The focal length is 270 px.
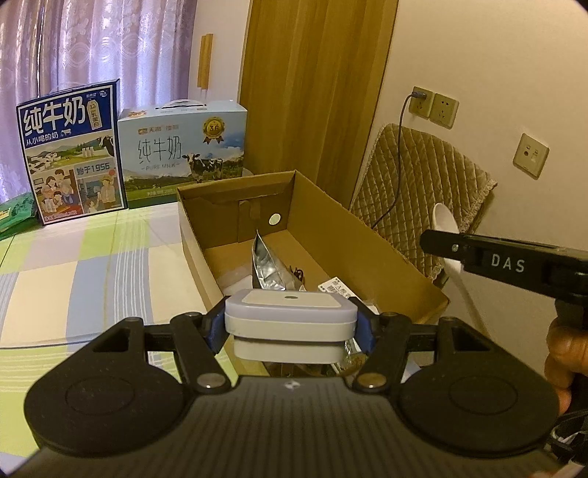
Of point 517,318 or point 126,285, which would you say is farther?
point 517,318

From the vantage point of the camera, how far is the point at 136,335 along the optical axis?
76 millimetres

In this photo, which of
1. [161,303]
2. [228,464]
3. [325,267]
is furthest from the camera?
[325,267]

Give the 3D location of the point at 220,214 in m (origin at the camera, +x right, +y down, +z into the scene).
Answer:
(-0.119, -0.033, 0.444)

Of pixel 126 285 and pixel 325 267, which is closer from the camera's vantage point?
pixel 126 285

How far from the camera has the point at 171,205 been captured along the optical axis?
0.57m

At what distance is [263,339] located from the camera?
0.387 feet

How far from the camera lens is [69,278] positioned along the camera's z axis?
0.35m

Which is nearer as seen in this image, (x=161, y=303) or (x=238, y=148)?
(x=161, y=303)

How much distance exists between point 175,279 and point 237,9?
0.72m

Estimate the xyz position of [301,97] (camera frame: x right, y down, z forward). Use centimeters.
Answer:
(2.7, -39.6, 72.1)

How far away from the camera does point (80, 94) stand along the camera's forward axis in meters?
0.34

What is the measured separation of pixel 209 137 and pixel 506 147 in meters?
0.72

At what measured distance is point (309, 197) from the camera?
46.0cm

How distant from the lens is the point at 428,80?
66.8cm

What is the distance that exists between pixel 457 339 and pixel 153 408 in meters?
0.10

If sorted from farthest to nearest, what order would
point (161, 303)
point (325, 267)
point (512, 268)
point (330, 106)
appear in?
1. point (330, 106)
2. point (325, 267)
3. point (161, 303)
4. point (512, 268)

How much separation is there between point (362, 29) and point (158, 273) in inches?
34.09

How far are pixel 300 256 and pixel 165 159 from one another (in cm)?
33.7

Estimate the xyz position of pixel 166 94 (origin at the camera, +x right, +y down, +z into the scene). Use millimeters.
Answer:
(-647, -721, 1168)

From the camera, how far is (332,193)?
1.02 m

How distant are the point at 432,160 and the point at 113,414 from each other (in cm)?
81.5

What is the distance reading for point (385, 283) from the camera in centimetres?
34.9
